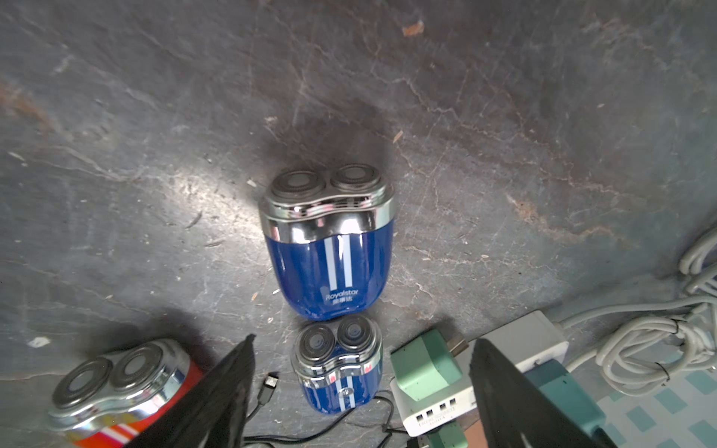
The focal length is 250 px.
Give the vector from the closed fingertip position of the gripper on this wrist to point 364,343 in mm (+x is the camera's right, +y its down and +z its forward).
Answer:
(1, 19, 52)

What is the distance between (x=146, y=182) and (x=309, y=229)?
0.070 meters

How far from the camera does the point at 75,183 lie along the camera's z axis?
95 mm

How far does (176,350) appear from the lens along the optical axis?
133mm

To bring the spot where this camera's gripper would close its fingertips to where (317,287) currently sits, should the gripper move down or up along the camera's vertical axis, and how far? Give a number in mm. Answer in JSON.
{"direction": "up", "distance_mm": 23}

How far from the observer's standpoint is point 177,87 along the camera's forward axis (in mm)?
88

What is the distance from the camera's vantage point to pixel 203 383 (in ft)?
0.239

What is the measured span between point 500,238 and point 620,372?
1.141ft

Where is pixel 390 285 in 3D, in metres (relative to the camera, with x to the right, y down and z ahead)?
(0.019, 0.042, 0.167)

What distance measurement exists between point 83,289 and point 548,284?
31.1 centimetres

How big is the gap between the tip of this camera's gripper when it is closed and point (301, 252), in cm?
4.4

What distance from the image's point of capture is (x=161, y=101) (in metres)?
0.089

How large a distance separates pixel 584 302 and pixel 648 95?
0.195 meters

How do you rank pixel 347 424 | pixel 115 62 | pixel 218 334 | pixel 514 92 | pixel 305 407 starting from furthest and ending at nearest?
pixel 347 424, pixel 305 407, pixel 218 334, pixel 514 92, pixel 115 62

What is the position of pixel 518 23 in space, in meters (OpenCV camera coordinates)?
(0.067, -0.078, 0.107)

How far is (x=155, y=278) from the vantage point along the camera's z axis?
0.121 m

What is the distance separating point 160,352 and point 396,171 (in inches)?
5.83

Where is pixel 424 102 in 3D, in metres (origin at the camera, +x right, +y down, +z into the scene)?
(0.029, -0.049, 0.114)

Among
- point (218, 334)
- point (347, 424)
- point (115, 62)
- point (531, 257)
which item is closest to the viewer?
point (115, 62)

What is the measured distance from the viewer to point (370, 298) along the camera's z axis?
0.120 m

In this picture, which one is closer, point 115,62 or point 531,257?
point 115,62

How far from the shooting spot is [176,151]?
0.321 feet

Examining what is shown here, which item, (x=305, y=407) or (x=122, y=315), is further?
(x=305, y=407)

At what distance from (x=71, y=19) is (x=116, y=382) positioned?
13.8cm

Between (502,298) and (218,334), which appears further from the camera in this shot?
(502,298)

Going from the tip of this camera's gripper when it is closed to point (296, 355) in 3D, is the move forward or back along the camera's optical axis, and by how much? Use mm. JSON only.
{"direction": "forward", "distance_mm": 51}

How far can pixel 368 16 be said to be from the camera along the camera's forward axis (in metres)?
0.092
